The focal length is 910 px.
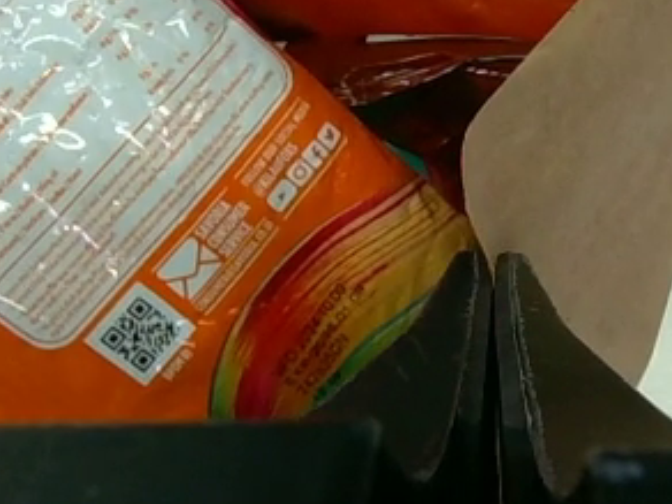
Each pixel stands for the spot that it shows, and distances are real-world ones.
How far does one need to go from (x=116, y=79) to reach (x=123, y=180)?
15 millimetres

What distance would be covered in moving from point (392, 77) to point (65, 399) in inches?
3.53

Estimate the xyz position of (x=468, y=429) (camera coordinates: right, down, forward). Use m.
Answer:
(0.012, 0.016, 0.082)

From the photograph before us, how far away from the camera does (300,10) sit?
7.67 inches

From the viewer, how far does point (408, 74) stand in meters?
0.191

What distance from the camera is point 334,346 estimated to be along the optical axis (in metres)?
0.153

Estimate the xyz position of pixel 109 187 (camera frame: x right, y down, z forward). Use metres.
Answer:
(-0.033, -0.010, 0.141)

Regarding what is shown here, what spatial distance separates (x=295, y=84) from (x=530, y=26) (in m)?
0.062

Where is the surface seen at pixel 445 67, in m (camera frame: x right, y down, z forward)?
(0.023, -0.039, 0.190)

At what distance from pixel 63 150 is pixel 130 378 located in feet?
0.117

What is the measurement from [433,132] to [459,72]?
0.014 m

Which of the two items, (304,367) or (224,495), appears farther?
(304,367)

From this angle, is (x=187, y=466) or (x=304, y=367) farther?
(x=304, y=367)

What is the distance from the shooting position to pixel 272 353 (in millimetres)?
151

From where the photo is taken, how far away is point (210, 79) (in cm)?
14.4

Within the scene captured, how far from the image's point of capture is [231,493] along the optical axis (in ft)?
0.114

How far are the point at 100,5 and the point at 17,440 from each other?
0.374ft

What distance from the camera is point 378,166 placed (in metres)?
0.154

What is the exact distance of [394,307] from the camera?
155 millimetres

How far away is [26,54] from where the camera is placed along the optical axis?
0.138m
